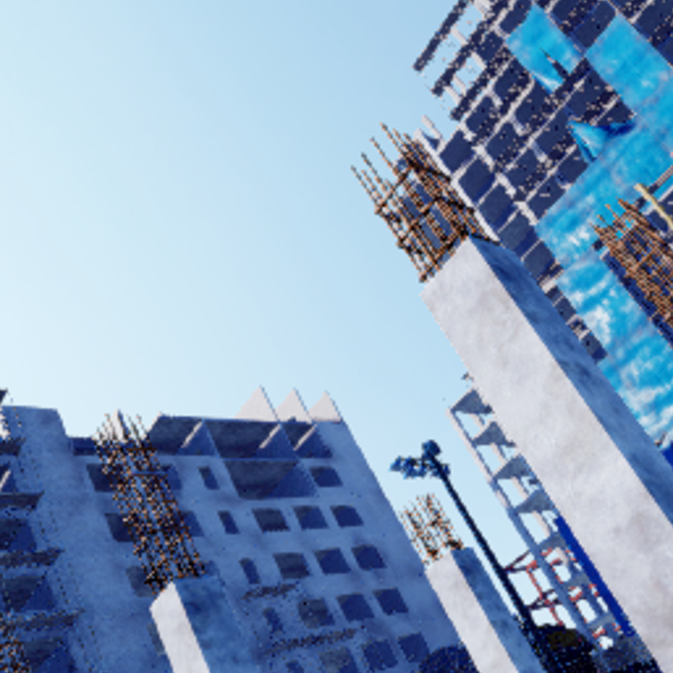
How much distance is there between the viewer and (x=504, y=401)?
245 inches

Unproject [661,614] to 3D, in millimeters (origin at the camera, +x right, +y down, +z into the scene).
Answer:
(2073, 1796, 5144)

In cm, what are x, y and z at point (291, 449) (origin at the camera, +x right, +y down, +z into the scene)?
(-374, 983, 6880)

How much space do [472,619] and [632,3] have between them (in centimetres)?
7494

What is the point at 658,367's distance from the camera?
213 ft

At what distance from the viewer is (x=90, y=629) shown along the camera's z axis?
148 feet

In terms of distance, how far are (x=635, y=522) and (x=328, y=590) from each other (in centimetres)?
5636

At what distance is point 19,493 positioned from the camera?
47.4 meters

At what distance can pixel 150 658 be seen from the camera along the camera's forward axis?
46.0m

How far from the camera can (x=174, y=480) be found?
59529 millimetres

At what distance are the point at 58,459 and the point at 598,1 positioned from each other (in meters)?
64.8

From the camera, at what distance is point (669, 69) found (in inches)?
2863

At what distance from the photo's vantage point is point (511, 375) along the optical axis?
20.3ft

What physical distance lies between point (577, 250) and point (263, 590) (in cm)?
4167

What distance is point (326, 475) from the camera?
234 ft

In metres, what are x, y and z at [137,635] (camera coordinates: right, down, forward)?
(-11.79, 17.78, 46.74)
